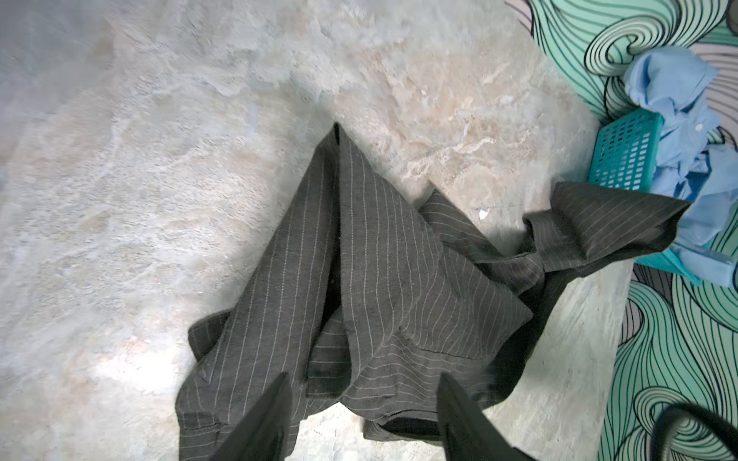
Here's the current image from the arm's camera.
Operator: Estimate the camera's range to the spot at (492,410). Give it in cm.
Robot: It's 42.8 centimeters away.
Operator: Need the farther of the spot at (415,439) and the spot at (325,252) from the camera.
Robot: The spot at (415,439) is the more distant one.
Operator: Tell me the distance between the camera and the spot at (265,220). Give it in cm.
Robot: 26.3 centimeters.
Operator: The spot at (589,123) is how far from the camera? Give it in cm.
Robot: Around 54.1 centimeters.
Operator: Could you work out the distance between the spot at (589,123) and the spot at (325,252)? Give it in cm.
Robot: Looks like 63.6 centimeters.
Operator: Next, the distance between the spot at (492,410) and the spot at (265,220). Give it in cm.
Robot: It comes to 45.4 centimeters.
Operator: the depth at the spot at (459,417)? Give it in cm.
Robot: It's 7.4 centimeters away.
